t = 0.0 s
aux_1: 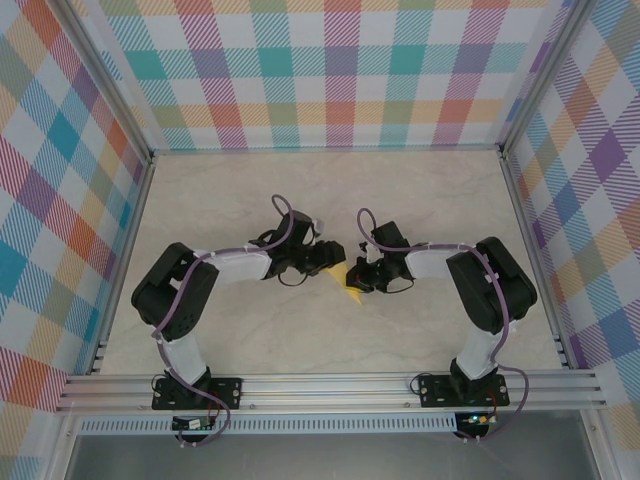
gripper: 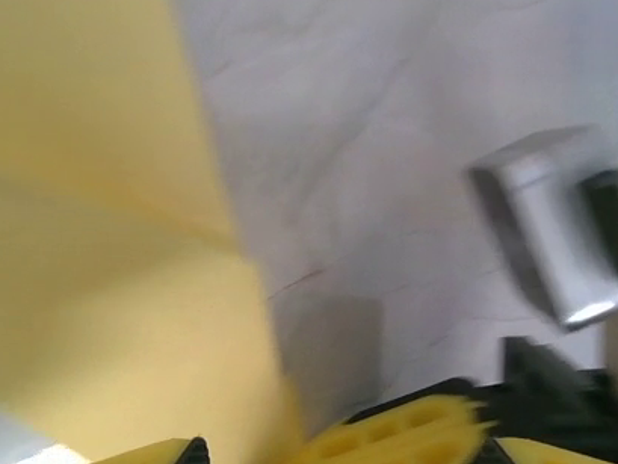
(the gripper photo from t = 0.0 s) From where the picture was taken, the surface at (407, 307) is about 19.1 cm away.
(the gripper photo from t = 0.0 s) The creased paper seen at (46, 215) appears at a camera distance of 10.7 cm.
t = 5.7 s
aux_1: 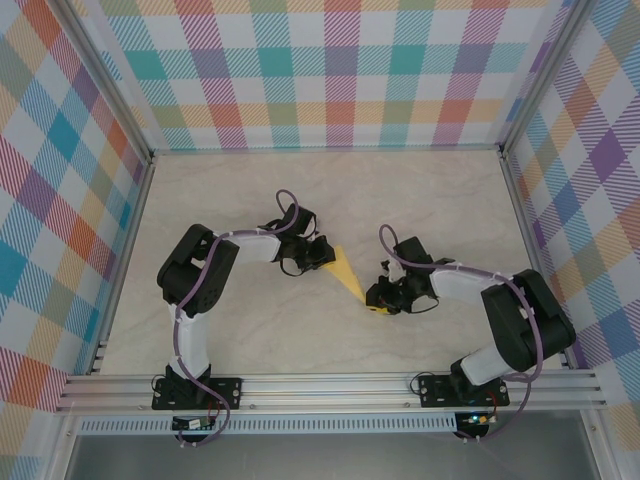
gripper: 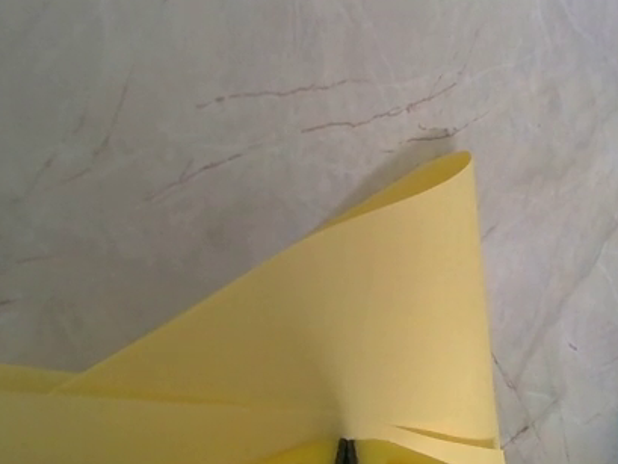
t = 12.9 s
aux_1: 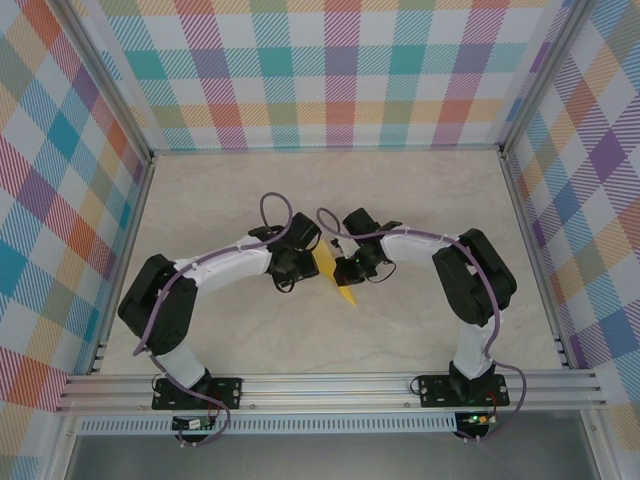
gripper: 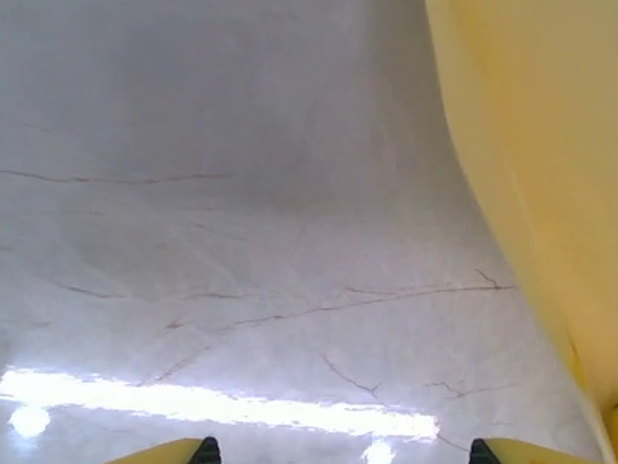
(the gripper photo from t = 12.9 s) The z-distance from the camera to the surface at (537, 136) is 13.7 cm.
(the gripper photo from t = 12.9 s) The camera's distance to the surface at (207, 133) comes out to 12.1 cm.
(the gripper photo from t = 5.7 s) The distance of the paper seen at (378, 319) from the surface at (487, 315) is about 3.2 cm.
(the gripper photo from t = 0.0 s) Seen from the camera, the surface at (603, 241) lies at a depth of 11.9 cm.
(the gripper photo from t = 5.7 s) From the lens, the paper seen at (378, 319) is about 8.8 cm away.
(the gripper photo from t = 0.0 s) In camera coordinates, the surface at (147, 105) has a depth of 11.8 cm.
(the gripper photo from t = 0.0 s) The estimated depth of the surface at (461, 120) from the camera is 20.0 cm.
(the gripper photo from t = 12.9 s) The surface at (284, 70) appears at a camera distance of 12.1 cm.
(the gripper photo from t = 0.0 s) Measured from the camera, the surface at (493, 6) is 20.6 cm away.
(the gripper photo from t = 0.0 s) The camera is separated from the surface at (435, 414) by 15.2 cm.
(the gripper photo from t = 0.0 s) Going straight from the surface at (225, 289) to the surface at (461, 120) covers 10.8 cm.
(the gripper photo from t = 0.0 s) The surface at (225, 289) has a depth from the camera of 13.7 cm.
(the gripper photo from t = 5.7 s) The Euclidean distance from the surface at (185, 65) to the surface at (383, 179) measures 3.3 cm.
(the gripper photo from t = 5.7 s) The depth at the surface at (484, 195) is 10.0 cm.
